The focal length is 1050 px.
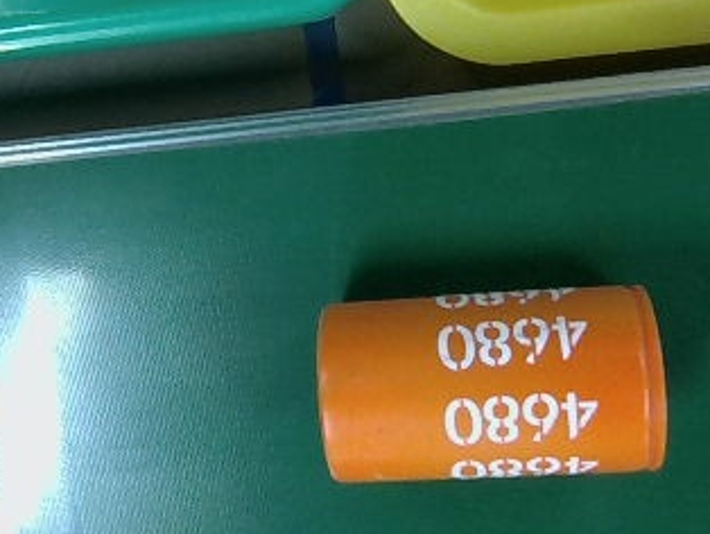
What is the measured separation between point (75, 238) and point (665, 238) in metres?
0.155

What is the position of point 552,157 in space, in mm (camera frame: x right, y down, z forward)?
(50, -28, 266)

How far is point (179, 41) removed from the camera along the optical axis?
32.9 centimetres

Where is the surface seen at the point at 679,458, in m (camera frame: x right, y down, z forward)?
(0.088, 0.052, 0.291)

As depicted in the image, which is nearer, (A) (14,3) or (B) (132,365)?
(B) (132,365)

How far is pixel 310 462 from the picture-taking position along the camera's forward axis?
0.979ft

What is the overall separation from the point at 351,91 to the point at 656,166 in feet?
0.345

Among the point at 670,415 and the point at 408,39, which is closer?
the point at 670,415

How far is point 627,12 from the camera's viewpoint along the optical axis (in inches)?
11.44

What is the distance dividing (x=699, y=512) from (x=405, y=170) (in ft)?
0.416

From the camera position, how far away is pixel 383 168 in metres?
0.269

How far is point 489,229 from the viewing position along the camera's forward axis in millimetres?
274

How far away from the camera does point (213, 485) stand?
0.303m

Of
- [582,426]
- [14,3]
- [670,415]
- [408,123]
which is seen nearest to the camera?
[582,426]

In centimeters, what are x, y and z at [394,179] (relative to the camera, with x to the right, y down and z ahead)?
(1.0, -2.2, 27.1)

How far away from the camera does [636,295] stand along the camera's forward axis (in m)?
0.255

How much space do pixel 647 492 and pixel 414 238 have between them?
97 millimetres

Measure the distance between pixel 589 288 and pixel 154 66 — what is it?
15.6cm

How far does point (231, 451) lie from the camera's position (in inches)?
11.76

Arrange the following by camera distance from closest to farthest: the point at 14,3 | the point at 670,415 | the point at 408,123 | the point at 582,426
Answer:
the point at 582,426, the point at 408,123, the point at 670,415, the point at 14,3

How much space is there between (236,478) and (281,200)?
84mm

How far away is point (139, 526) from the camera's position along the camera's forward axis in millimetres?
309

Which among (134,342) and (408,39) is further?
(408,39)
